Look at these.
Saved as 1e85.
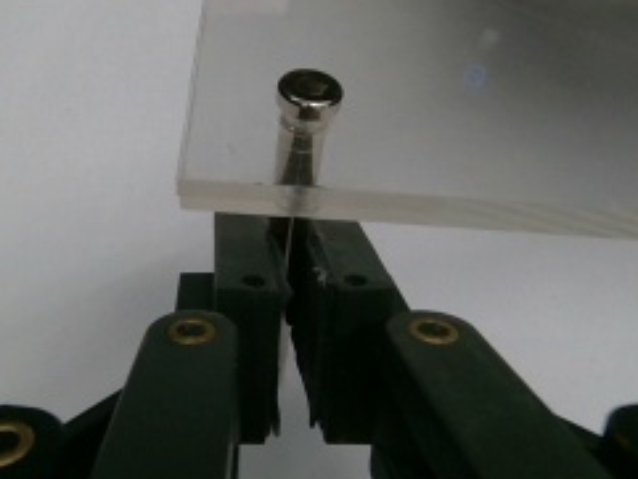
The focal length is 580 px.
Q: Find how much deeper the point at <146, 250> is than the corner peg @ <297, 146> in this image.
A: Around 43mm.
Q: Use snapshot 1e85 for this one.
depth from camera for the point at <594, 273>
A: Around 149mm.
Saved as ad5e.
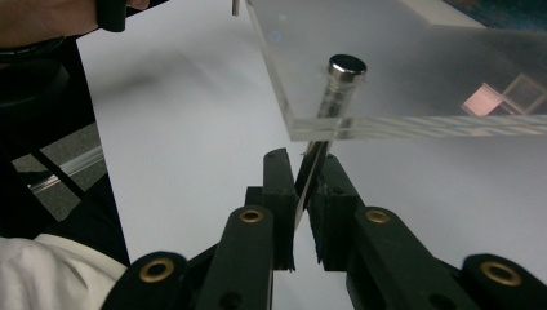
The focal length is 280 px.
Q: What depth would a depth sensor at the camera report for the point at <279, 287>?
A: Around 137mm.
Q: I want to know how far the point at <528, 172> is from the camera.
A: Around 150mm.
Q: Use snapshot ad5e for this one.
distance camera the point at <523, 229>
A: Around 133mm.
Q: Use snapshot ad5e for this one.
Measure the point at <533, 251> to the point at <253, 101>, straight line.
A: Around 197mm.
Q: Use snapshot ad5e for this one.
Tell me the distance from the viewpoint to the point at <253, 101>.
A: Around 239mm.
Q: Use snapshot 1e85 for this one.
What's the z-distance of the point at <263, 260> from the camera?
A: Around 87mm.
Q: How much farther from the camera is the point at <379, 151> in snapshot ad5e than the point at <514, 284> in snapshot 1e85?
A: 35mm.
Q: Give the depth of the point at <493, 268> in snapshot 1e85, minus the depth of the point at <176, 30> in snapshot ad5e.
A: -230mm.
